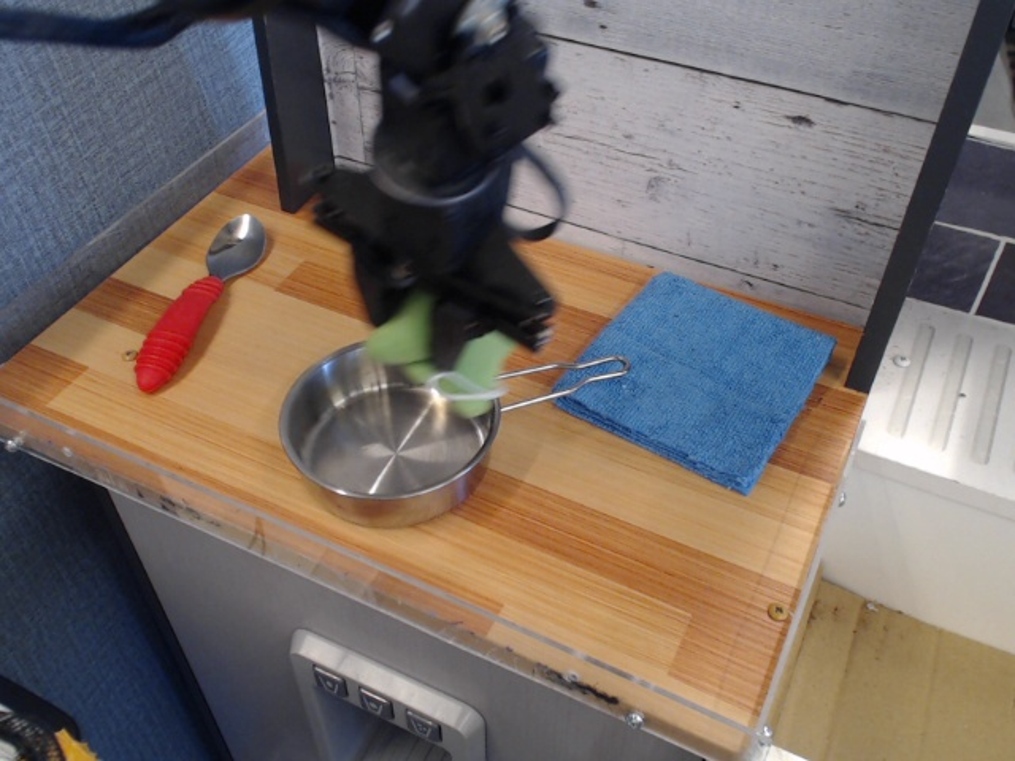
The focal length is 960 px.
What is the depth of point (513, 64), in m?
0.27
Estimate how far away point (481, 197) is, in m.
0.34
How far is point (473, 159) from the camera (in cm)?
30.6
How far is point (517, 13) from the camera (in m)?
0.25
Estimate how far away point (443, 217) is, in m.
0.32
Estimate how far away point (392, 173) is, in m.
0.30
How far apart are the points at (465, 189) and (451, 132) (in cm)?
2.3
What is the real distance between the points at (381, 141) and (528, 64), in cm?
6.0
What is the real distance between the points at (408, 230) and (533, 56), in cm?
7.7
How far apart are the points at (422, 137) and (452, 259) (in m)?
0.06
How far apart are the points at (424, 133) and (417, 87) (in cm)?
1.5
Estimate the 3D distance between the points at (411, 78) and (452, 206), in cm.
4.9
